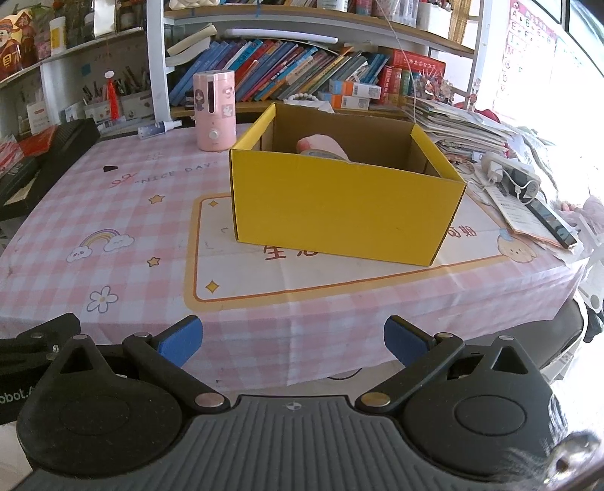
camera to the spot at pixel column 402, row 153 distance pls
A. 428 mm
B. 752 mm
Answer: A
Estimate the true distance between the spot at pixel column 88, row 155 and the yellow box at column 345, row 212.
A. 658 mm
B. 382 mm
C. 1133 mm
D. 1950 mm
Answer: A
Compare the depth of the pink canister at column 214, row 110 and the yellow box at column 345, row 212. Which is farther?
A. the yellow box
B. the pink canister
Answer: B
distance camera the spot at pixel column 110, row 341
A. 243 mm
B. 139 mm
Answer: A
